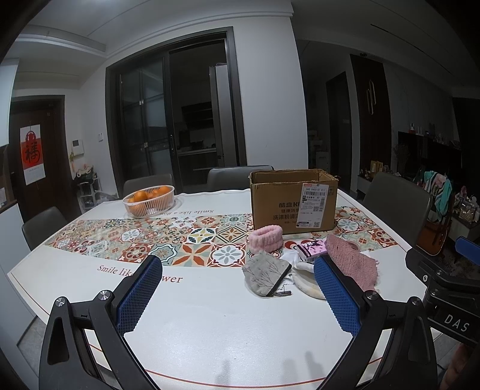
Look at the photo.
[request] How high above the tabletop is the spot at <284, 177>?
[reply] About 0.124 m.
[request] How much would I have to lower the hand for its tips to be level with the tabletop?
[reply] About 0.191 m.
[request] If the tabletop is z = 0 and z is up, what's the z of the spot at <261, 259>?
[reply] About 0.030 m.
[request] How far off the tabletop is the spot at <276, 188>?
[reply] About 0.134 m.
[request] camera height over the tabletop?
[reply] About 0.271 m.
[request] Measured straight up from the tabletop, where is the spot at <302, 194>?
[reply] About 0.115 m.
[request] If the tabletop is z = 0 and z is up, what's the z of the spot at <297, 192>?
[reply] About 0.121 m.
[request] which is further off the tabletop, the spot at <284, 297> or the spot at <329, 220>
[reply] The spot at <329, 220>.
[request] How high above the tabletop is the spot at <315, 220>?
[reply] About 0.037 m.
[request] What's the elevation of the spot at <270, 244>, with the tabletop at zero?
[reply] About 0.023 m.
